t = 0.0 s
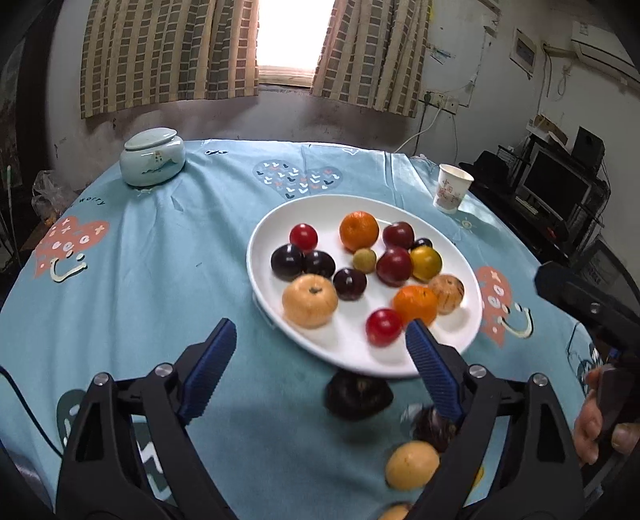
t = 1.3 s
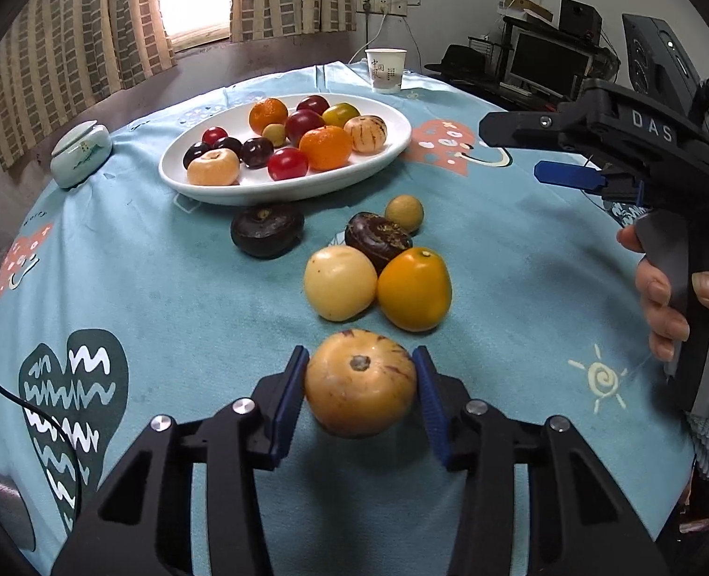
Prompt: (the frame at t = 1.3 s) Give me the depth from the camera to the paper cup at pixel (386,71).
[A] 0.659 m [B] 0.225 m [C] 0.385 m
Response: [C]

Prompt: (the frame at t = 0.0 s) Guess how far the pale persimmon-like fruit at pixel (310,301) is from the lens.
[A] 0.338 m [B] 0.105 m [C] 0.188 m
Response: [C]

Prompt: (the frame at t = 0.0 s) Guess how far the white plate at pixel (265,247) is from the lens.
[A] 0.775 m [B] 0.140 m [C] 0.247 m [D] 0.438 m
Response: [C]

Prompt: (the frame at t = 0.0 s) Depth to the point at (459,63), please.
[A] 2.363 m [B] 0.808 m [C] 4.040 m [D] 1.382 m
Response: [B]

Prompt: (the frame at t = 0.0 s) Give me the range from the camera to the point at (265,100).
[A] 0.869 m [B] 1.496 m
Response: [A]

